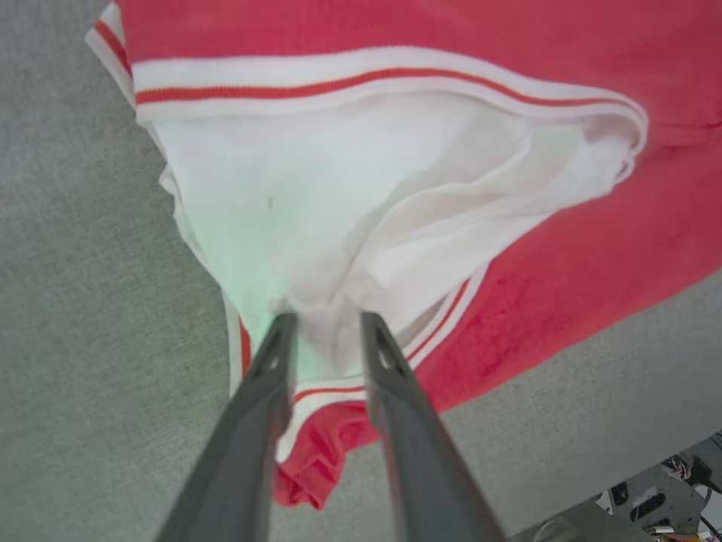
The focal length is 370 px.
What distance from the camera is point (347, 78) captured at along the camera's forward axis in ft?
0.425

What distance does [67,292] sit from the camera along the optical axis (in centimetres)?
14.3

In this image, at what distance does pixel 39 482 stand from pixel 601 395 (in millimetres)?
279

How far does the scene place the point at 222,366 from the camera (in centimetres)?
15.9

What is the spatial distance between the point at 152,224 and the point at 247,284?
0.168ft

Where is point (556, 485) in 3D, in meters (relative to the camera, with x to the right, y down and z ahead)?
(0.108, 0.120, 0.211)

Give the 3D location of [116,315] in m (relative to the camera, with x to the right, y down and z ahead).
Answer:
(-0.105, 0.019, 0.149)

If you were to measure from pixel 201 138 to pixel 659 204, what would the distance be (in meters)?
0.206

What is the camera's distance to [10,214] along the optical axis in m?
0.131

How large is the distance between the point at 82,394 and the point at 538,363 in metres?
0.213

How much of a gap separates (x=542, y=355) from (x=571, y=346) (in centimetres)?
1.7

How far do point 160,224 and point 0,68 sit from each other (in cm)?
8.3

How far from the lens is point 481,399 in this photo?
0.185 meters

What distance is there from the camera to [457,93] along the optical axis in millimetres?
143

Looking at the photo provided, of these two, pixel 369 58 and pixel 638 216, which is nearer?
pixel 369 58

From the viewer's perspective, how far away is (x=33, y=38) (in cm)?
12.2

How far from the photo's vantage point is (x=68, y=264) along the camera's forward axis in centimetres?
14.2

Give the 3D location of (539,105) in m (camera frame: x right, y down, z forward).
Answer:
(0.073, -0.068, 0.152)

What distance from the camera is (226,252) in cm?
13.2

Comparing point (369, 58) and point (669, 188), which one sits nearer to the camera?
point (369, 58)
